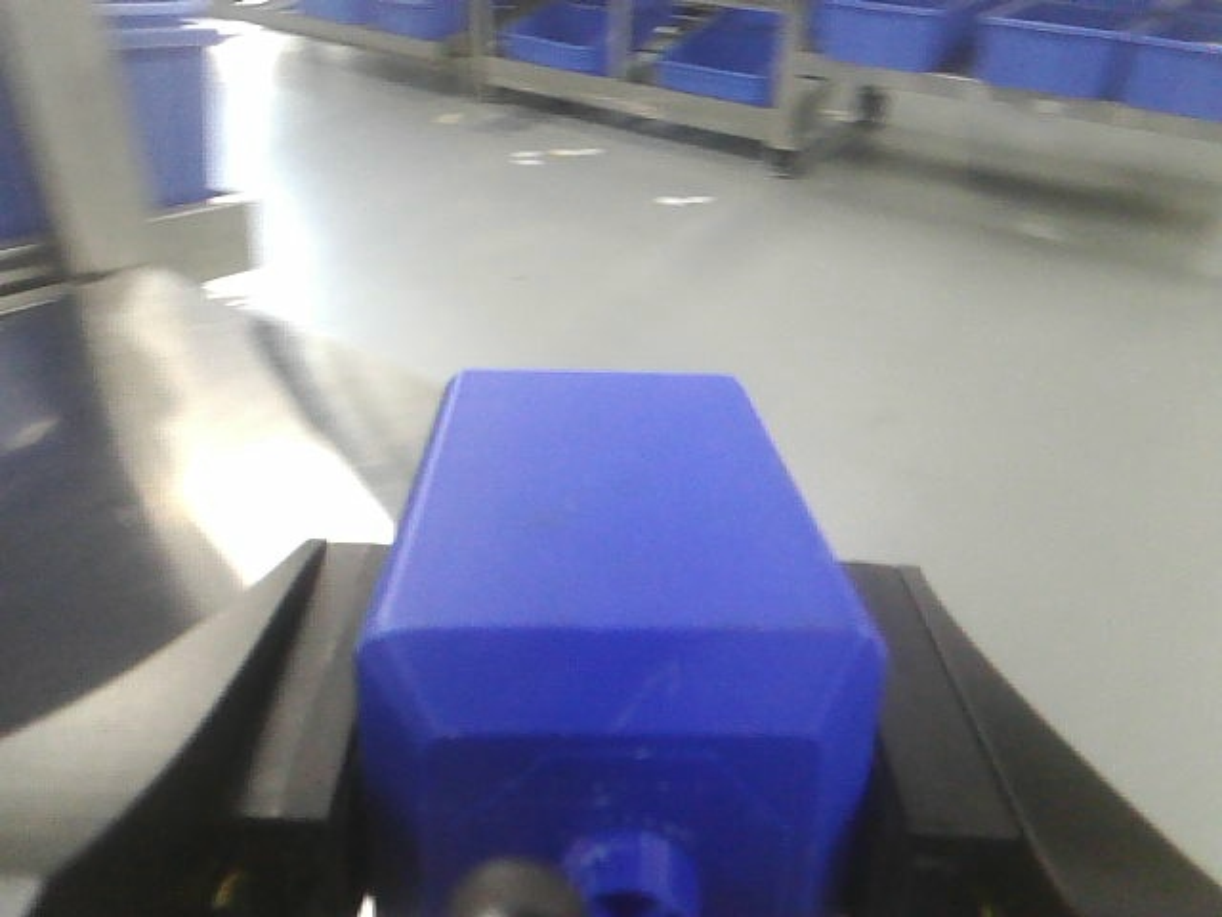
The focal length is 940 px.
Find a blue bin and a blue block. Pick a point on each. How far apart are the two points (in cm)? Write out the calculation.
Blue bin: at (1058, 48), depth ≈ 242.5 cm
Blue block: at (621, 648), depth ≈ 7.6 cm
Gap across the image ≈ 153.7 cm
Depth gap = 242.5 - 7.6 = 234.9 cm
Total distance = √(gap across the image² + depth gap²) = √(153.7² + 234.9²) = 280.7 cm
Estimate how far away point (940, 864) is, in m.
0.072
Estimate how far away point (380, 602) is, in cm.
7.9
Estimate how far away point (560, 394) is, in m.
0.117
